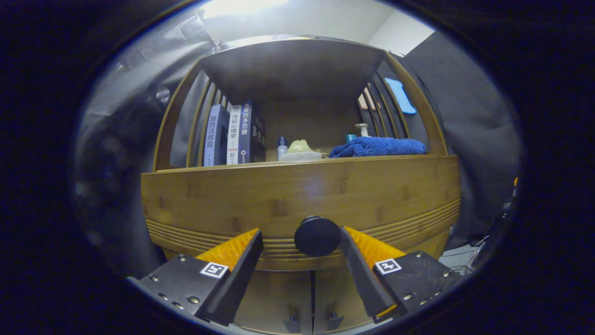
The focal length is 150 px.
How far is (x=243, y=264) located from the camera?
0.272ft

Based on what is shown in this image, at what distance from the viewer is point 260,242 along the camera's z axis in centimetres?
13.6

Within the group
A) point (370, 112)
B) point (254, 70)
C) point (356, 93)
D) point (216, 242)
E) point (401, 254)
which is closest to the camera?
point (401, 254)

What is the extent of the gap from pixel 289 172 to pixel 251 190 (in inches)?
1.92

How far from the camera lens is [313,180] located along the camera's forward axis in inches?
6.55

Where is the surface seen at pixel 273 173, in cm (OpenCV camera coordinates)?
(-3.0, -0.1, 16.7)

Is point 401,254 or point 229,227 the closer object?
point 401,254

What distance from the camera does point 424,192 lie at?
16.6 cm

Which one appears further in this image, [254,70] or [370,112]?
[370,112]

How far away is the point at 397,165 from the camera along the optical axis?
0.555ft

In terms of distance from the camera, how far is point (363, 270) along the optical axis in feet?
0.228

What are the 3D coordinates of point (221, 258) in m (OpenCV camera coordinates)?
(-0.058, 0.070, 0.082)

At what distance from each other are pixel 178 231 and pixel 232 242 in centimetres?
13.5

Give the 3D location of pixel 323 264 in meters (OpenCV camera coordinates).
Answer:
(0.028, 0.128, 0.156)

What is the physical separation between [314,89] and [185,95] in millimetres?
459

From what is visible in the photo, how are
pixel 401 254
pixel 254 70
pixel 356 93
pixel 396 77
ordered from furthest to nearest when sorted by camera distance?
pixel 396 77
pixel 356 93
pixel 254 70
pixel 401 254

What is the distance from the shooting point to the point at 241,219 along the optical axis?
6.31 inches

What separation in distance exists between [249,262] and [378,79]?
2.022 feet

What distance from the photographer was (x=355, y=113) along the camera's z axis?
0.584m

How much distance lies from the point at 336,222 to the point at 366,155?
13.9cm

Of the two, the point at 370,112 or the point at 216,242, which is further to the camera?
the point at 370,112

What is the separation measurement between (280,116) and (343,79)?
0.303 meters

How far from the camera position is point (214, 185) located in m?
0.164
